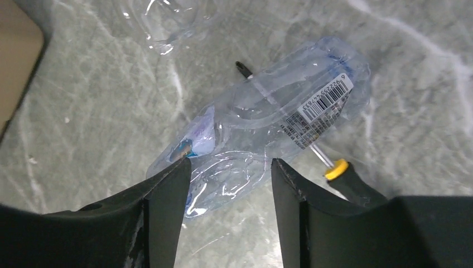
left or right of the jaws: the bottle seen at (271,115)
(1) left (2) right
(2)
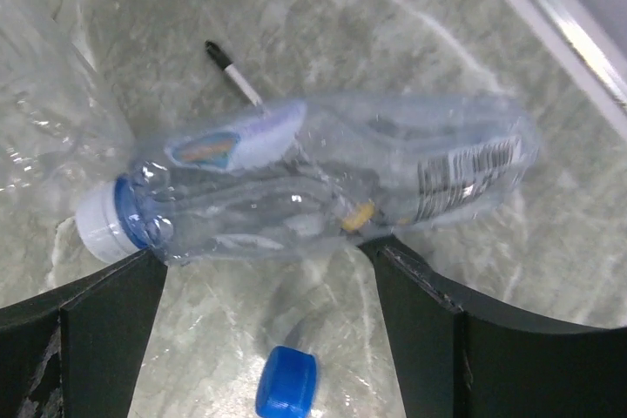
left or right of the jaws: the white cap
(1) left (2) right
(1)
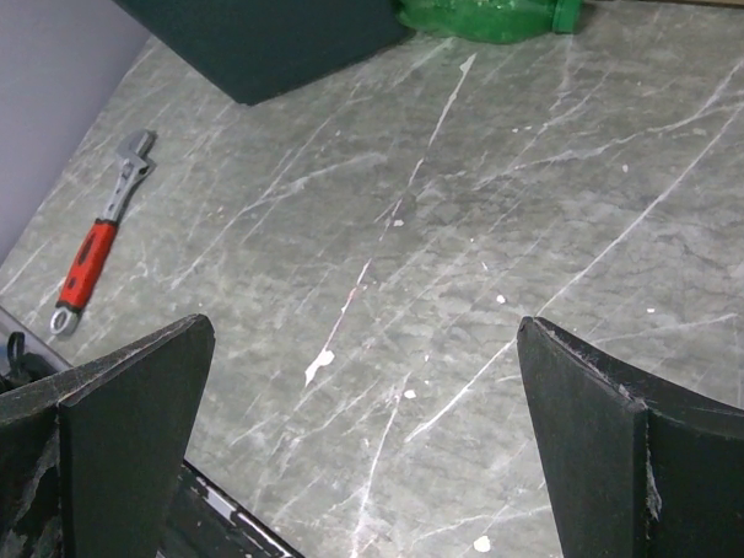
left or right of the jaws: the green bottle
(1) left (2) right
(2)
